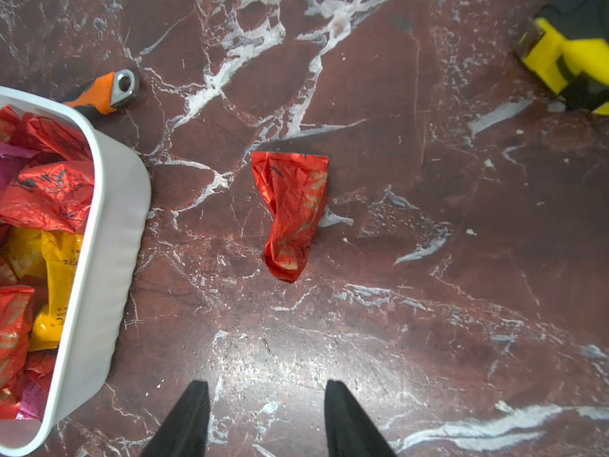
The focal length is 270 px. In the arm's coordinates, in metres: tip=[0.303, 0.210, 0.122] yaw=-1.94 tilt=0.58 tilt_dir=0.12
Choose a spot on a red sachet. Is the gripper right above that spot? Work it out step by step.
Red sachet: pixel (291, 176)
Going straight down, the gripper lands at: (309, 320)
Error right in the picture ≈ -0.008 m
Error up in the picture ≈ 0.093 m
Picture right, in the arm's axes = (cos(yaw), sin(yaw)) = (cos(-1.94), sin(-1.94)) = (-0.361, -0.933)
Picture up, in the arm's axes = (-sin(yaw), cos(yaw)) = (0.933, -0.361)
Move = error right * picture right + error up * picture up = -0.008 * (-0.361, -0.933) + 0.093 * (0.933, -0.361) = (0.090, -0.026) m
Target = tip + move = (0.303, 0.210) + (0.090, -0.026) = (0.393, 0.184) m
Length of the move = sqrt(0.090^2 + (-0.026)^2) = 0.094 m
Lined up (within 0.02 m)? 0.094 >= 0.02, so no
